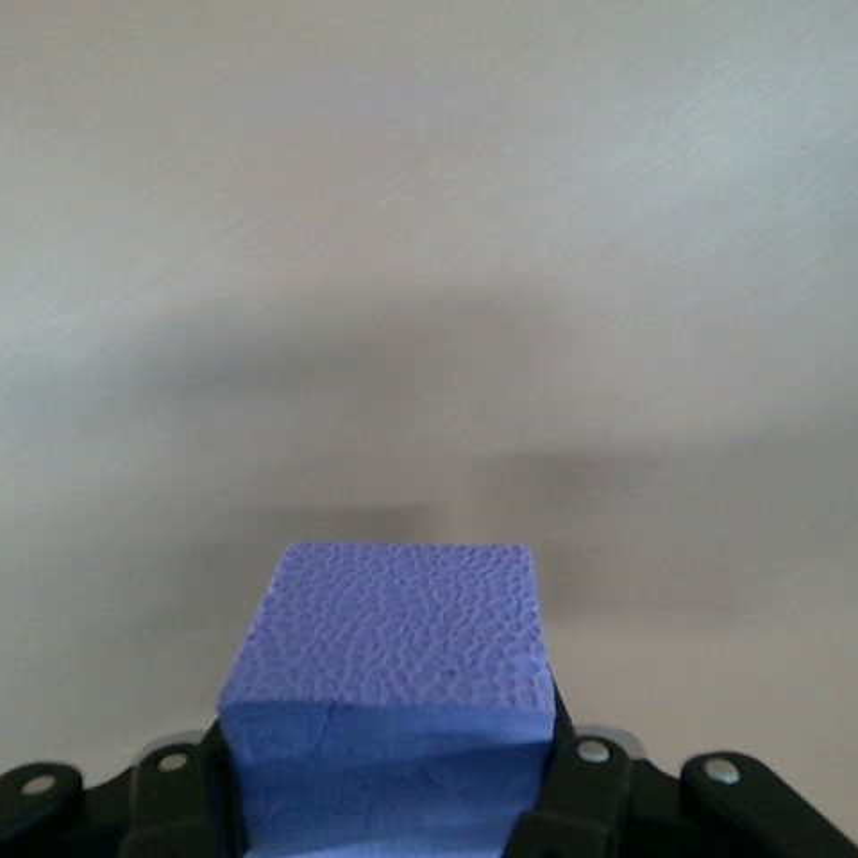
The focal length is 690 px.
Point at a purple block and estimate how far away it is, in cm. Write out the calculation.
Position in the image: (390, 692)
Opposite edges: (220, 699), (553, 699)
Size in the image = 553 - 220 = 333 px
Actual size: about 6.0 cm
Distance = focal length * actual size / size in the image = 690 * 6.0 / 333 = 12.4 cm
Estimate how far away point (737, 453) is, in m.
0.23
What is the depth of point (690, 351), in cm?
21.9
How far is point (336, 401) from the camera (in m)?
0.23
